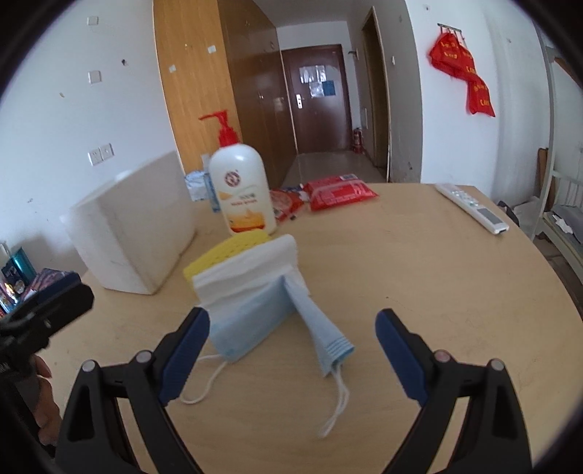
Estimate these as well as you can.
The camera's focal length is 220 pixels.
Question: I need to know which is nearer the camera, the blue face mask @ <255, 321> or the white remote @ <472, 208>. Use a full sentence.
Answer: In the comparison between the blue face mask @ <255, 321> and the white remote @ <472, 208>, the closer to the camera is the blue face mask.

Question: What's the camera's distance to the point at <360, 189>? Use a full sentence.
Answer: Measured from the camera, the point at <360, 189> is 37.7 cm away.

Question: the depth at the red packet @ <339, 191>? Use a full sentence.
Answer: In camera coordinates, the red packet @ <339, 191> has a depth of 37.5 cm.

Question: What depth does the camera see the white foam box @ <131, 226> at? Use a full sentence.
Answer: From the viewpoint of this photo, the white foam box @ <131, 226> is 23.0 cm away.

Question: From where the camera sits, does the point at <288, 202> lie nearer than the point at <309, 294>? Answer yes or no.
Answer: no

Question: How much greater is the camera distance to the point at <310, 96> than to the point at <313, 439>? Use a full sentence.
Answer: Depth-wise, the point at <310, 96> exceeds the point at <313, 439> by 303.8 cm.

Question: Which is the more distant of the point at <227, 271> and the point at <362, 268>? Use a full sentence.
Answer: Of the point at <227, 271> and the point at <362, 268>, the one sitting further away is the point at <362, 268>.

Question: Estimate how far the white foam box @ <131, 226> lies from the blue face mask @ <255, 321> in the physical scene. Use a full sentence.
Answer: Taking depth into account, the blue face mask @ <255, 321> and the white foam box @ <131, 226> are 19.9 cm apart.

